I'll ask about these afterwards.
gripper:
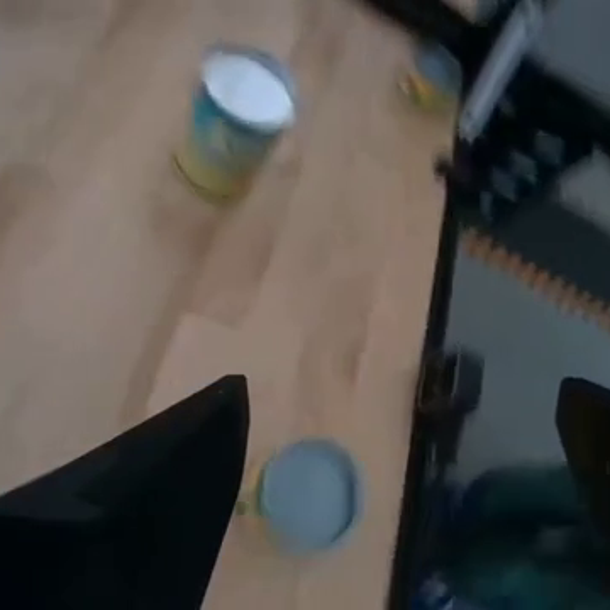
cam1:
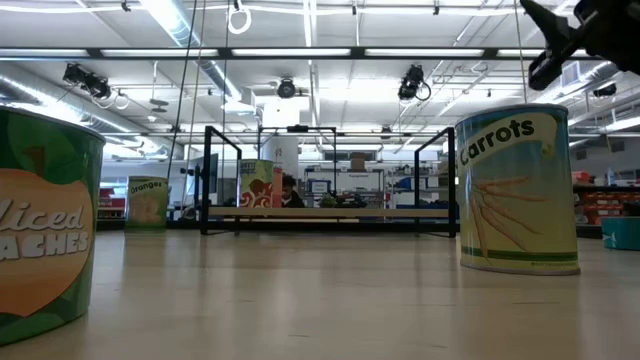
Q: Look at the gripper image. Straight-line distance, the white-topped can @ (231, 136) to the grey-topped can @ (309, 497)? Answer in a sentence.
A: The distance of the white-topped can @ (231, 136) from the grey-topped can @ (309, 497) is about 252 mm.
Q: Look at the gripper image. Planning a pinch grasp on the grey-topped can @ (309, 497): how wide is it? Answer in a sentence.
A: The real width of the grey-topped can @ (309, 497) is roughly 75 mm.
